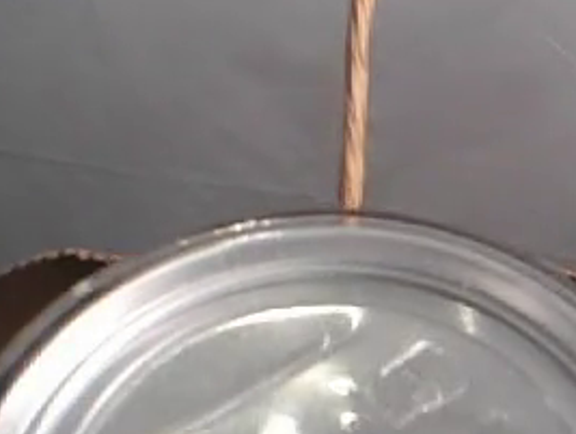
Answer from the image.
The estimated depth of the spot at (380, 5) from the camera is 631 millimeters.
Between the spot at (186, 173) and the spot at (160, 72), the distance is 80 millimeters.
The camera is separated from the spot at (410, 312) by 110 millimeters.
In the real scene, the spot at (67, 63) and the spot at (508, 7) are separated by 305 millimeters, point to point.
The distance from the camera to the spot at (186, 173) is 750 millimeters.
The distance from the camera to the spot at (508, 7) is 603 millimeters.
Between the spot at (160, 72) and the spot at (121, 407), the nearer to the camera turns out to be the spot at (121, 407).
